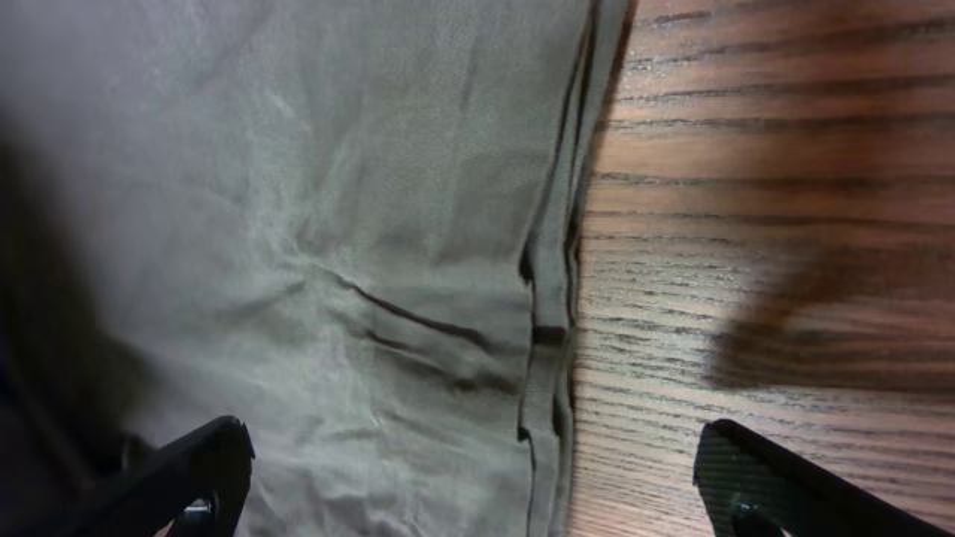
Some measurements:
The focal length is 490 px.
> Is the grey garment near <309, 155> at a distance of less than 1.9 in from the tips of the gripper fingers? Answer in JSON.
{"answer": false}
